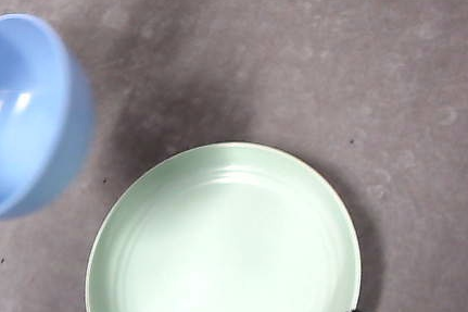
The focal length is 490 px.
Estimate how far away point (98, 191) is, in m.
0.442
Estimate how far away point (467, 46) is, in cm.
35.9
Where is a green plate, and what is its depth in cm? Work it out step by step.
Pixel: (224, 282)
Edges: (87, 282), (358, 282)
Span in pixels = 358 - 87 = 271 px
Physical span ≈ 19.3 cm
Distance from the camera = focal length * physical span / span in pixels = 490 * 19.3 / 271 = 34.9 cm
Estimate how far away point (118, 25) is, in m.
0.523
